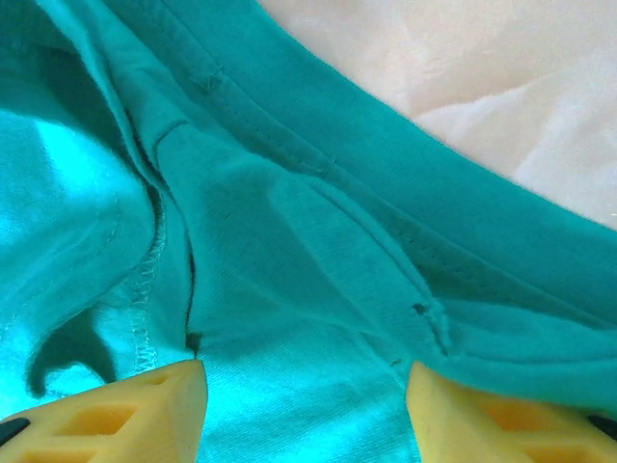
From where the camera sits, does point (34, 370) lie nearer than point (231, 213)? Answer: no
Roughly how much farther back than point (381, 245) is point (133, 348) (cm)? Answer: 3.1
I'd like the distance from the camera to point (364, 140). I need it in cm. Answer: 8.6
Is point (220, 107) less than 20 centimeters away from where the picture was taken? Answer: yes
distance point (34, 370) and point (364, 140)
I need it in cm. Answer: 12.7
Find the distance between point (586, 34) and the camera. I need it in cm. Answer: 6.9
